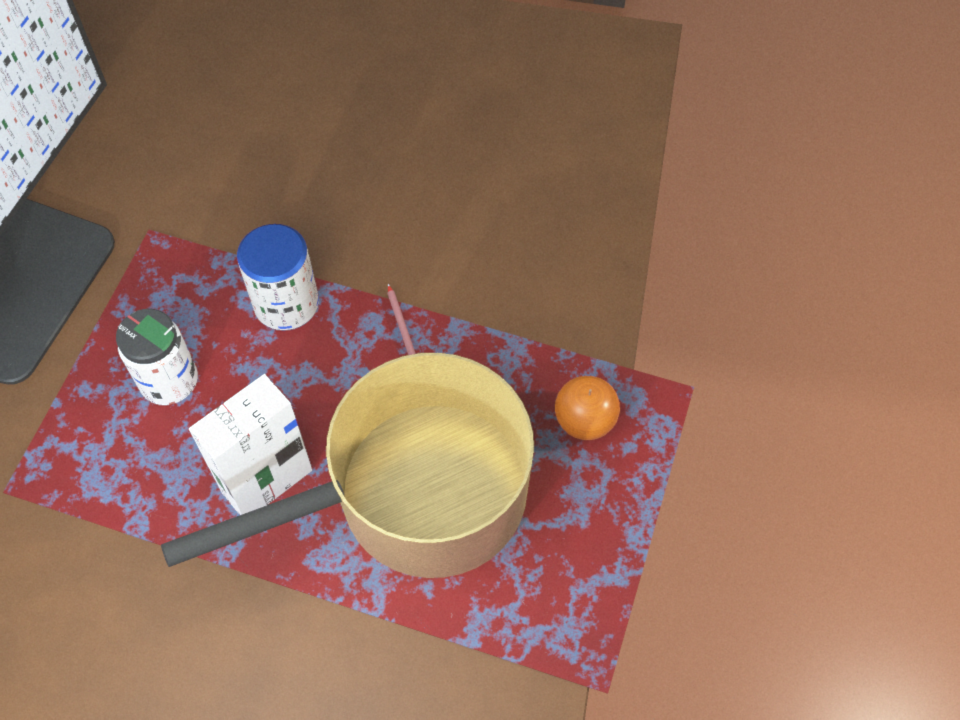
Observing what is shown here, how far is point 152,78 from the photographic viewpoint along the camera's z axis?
1.53m

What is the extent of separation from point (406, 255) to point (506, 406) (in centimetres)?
26.8

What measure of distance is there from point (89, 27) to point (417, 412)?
0.71 meters

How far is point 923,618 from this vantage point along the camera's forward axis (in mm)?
1902

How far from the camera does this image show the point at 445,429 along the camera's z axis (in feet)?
4.25

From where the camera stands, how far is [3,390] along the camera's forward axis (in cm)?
132.6

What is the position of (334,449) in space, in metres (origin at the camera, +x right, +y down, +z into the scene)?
(-0.144, 0.088, 1.196)

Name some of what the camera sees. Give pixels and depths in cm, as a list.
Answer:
- box (253,446): 114.4 cm
- jar (156,356): 122.4 cm

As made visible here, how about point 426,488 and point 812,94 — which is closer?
point 426,488

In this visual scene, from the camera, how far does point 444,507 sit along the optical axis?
4.115ft

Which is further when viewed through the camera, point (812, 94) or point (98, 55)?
point (812, 94)

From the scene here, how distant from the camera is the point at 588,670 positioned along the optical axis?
117.9 centimetres

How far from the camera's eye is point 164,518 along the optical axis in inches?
49.37

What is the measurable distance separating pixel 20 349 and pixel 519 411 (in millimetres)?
569

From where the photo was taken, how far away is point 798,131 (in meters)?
2.35

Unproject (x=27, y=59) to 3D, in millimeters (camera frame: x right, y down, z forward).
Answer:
(-474, -315, 1268)

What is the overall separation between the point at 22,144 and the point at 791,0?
1738 mm
